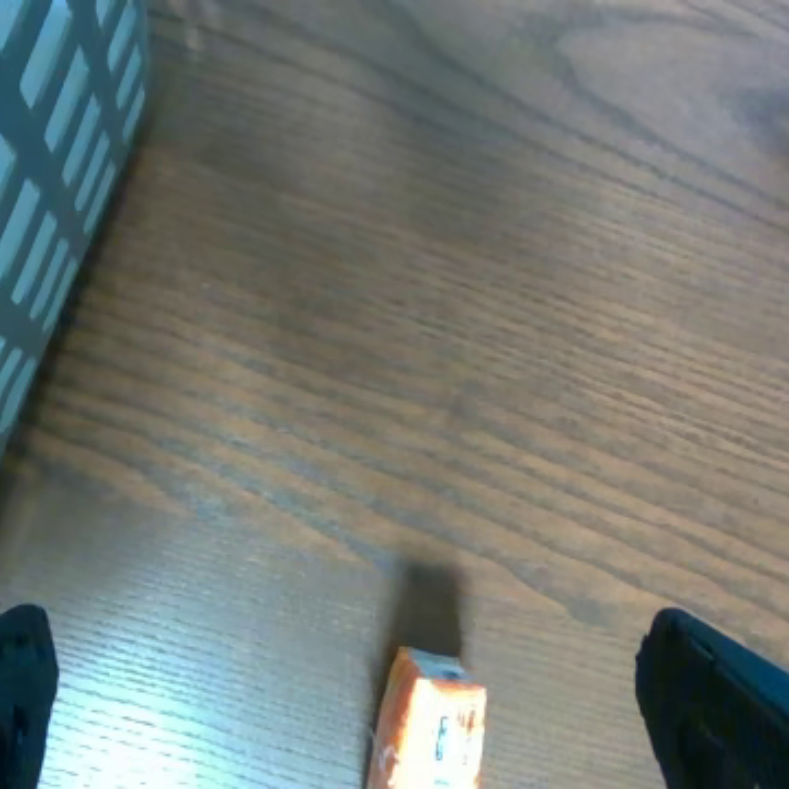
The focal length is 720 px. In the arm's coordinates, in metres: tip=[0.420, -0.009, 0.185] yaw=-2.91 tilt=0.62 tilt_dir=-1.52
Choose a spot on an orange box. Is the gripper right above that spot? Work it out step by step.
Orange box: pixel (428, 746)
Spot straight below the gripper: (277, 554)
Gap right in the image ≈ 0.048 m
Gap up in the image ≈ -0.058 m
Image right, in the arm's axes = (cos(yaw), sin(yaw)) = (cos(-2.91), sin(-2.91)) = (-0.973, -0.230)
Image up, in the arm's axes = (-sin(yaw), cos(yaw)) = (0.230, -0.973)
Move = gap right · image right + gap up · image up = 0.048 · (-0.973, -0.230) + (-0.058) · (0.230, -0.973) = (-0.060, 0.045) m
New position = tip + move = (0.420, -0.009) + (-0.060, 0.045) = (0.360, 0.036) m
Distance to move = √((-0.060)² + 0.045²) = 0.075 m
Lined up (within 0.02 m)? 0.075 ≥ 0.02, so no
